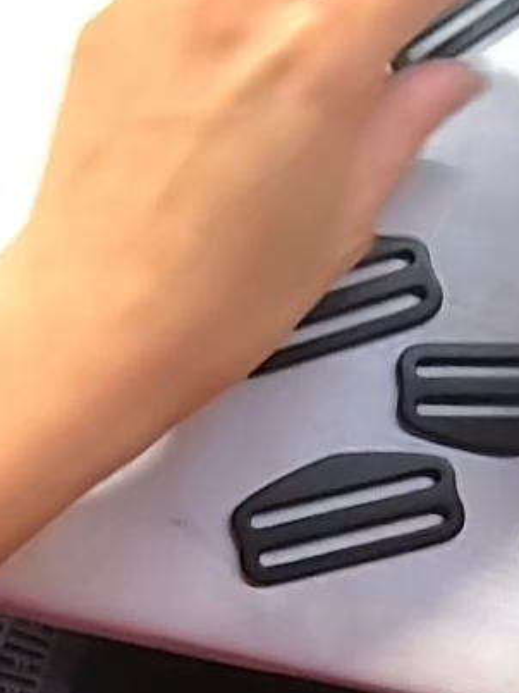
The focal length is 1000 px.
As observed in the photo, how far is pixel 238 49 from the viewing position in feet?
0.64

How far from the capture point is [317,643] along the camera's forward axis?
253mm

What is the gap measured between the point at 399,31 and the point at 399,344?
83 millimetres

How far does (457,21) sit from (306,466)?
12.9 cm

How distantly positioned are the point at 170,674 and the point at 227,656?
0.588ft

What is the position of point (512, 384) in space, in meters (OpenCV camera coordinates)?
(0.068, 0.010, 0.264)

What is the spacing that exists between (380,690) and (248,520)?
0.190 feet

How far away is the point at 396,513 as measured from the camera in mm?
258

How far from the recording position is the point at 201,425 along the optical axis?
262 millimetres

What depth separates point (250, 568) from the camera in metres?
0.25

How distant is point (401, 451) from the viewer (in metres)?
0.26

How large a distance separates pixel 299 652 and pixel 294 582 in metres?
0.02

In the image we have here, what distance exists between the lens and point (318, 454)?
26.2 cm

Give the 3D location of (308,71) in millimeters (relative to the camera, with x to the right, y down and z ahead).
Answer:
(10, -49, 193)

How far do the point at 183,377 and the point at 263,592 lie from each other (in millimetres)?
79

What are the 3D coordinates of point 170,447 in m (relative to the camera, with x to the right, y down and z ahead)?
(-0.023, 0.027, 0.260)

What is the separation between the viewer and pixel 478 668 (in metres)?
0.25

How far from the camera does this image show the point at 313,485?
10.24 inches
